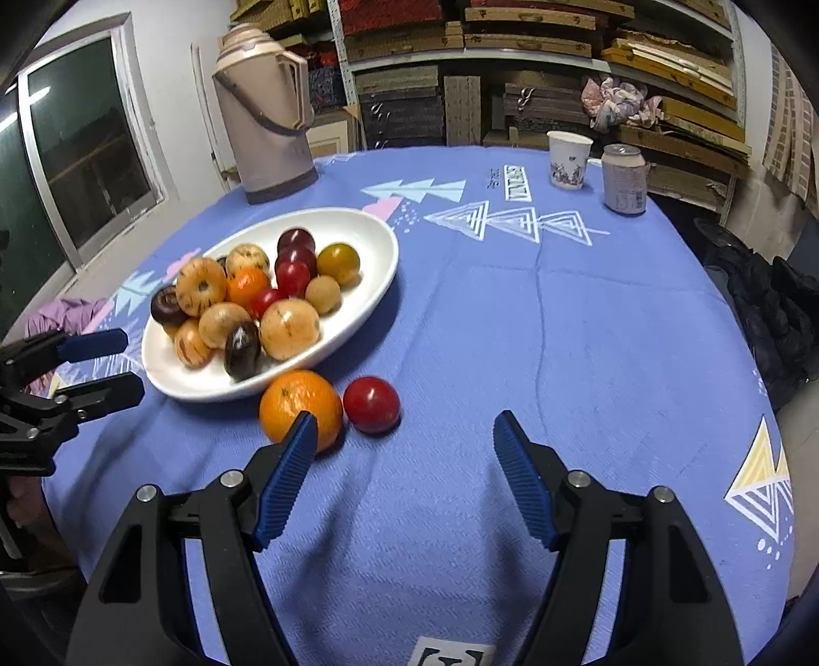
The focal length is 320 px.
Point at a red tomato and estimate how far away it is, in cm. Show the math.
Location: (371, 405)
Edges: (353, 380), (391, 431)
Apparent size = sqrt((391 - 353)^2 + (431 - 380)^2) = 64 px
Physical size ≈ 3.5 cm
Depth = focal length * physical size / apparent size = 320 * 3.5 / 64 = 17.5 cm
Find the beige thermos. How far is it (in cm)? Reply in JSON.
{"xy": [266, 113], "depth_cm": 40.7}
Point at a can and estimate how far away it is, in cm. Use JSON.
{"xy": [623, 177], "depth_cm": 29.3}
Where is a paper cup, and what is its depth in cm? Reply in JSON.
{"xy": [568, 159], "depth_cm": 36.1}
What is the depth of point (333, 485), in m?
0.155
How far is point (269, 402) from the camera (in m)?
0.155
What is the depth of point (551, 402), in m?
0.171
